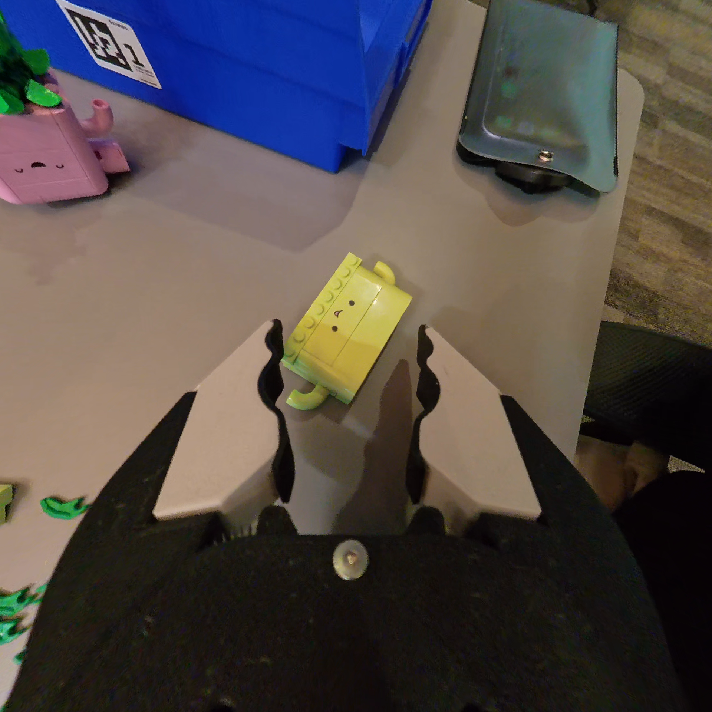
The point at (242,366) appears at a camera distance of four inches.
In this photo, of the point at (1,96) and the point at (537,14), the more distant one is the point at (537,14).
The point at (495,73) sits nine inches from the camera.
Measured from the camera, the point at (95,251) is seven inches away.
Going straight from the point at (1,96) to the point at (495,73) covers eleven inches.
